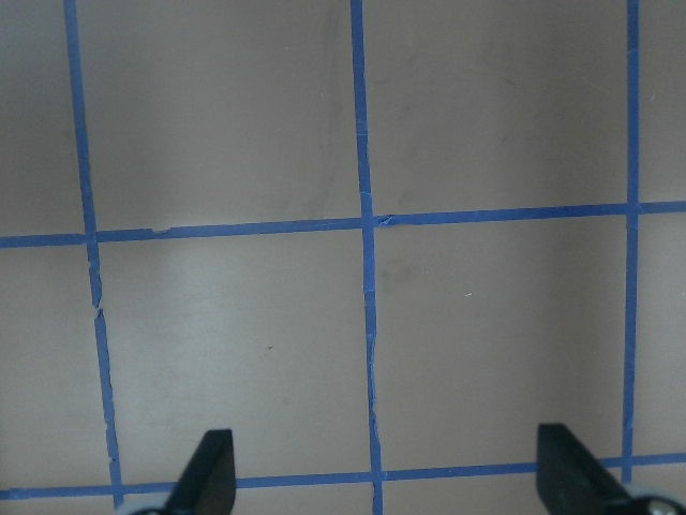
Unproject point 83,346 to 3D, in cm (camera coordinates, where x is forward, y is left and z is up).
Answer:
(44.9, 23.6, -7.8)

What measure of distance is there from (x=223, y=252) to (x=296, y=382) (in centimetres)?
13.5

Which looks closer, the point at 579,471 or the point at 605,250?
the point at 579,471

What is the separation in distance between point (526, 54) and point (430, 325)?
0.25 m

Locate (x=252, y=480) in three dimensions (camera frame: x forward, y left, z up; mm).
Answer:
(466, 86, -207)

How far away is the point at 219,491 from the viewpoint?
5.09 inches

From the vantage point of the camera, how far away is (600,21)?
0.42 meters

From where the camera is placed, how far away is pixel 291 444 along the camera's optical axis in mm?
462

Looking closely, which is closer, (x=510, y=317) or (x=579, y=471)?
(x=579, y=471)

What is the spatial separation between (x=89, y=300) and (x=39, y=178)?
11.4cm

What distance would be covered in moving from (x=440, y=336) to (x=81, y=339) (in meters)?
0.32

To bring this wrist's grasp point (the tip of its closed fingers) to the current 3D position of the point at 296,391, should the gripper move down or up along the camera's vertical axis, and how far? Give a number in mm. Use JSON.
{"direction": "down", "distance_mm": 63}

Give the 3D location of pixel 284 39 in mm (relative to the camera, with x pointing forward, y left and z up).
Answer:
(421, 51, 186)

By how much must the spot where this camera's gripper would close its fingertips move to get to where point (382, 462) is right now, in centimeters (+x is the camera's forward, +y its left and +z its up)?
(30.5, -2.3, -13.3)

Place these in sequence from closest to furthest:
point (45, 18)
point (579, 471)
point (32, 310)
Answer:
1. point (579, 471)
2. point (45, 18)
3. point (32, 310)

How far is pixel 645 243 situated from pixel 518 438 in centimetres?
21.2

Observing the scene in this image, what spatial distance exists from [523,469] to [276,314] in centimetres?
27.4

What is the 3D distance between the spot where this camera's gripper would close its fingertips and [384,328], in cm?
29.2

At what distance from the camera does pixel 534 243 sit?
1.455 feet

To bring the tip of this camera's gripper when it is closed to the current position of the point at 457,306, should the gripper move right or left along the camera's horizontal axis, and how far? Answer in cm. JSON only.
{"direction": "right", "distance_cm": 8.9}

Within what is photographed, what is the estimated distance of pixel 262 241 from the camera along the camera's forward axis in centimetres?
44.1

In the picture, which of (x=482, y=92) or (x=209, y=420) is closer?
(x=482, y=92)

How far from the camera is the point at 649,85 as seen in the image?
428 mm

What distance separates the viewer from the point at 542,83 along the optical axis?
427mm

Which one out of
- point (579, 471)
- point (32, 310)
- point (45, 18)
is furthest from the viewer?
point (32, 310)

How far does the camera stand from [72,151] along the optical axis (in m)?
0.43

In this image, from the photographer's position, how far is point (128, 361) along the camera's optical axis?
17.76 inches
